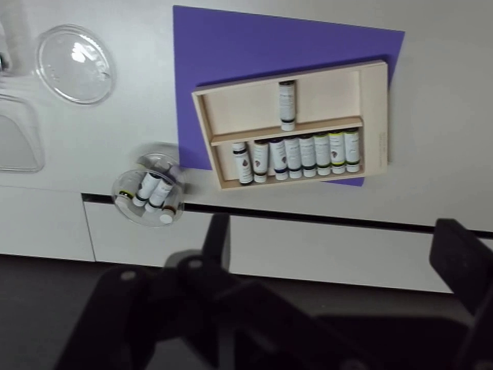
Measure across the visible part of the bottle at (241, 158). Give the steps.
Physical size ≈ 7.7 cm
Edges: (238, 142), (247, 185)
Size in pixels = √((247 − 238)² + (185 − 142)²) = 44 px
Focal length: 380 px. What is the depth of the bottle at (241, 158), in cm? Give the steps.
Distance = focal length × physical size ÷ size in pixels = 380 × 7.7 ÷ 44 = 66.5 cm
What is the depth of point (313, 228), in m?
0.734
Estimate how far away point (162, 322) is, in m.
0.113
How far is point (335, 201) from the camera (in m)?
0.696
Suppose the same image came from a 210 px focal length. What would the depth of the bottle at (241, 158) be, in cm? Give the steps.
Distance = focal length × physical size ÷ size in pixels = 210 × 7.7 ÷ 44 = 36.8 cm
